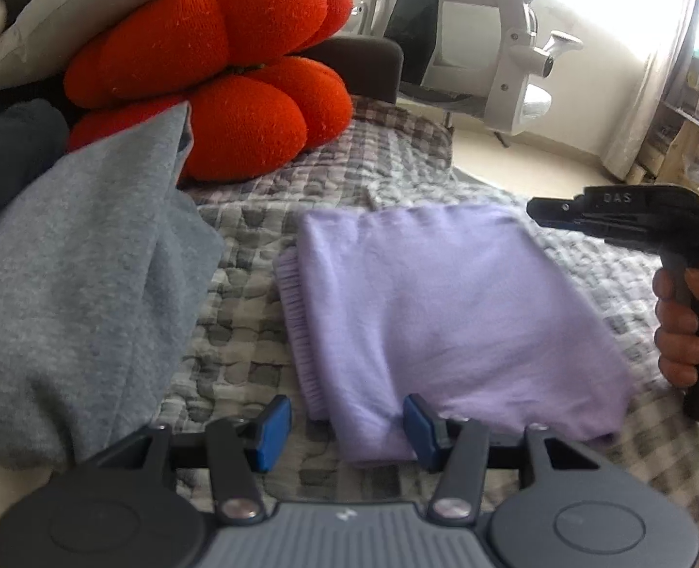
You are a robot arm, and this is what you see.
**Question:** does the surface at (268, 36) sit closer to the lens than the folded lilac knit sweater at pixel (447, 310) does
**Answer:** No.

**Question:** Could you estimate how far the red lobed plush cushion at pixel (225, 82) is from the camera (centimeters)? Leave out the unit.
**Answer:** 32.0

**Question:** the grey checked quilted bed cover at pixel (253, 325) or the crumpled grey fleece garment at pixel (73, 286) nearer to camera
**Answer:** crumpled grey fleece garment

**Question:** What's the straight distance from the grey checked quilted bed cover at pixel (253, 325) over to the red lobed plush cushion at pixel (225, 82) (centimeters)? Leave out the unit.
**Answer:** 26.8

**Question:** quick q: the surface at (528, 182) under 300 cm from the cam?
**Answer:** Yes.

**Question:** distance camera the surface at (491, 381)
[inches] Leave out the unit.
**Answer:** 6.5

